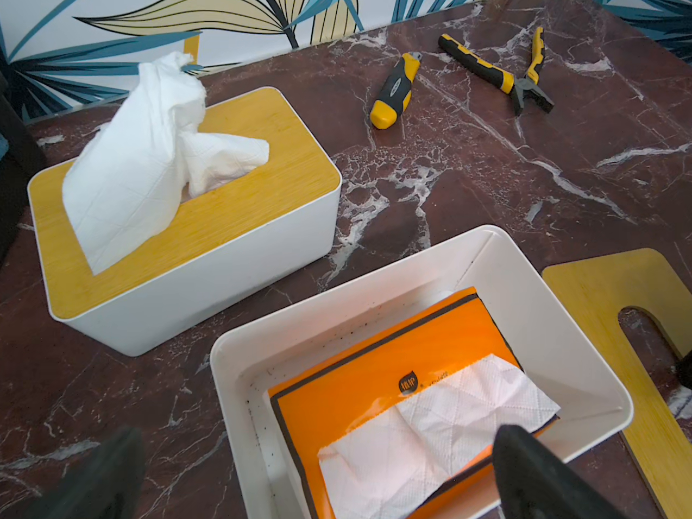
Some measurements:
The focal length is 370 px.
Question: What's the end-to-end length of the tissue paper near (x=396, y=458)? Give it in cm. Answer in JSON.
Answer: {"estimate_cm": 13.0}

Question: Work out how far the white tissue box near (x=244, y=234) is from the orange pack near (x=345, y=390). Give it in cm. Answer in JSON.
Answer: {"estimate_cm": 11.6}

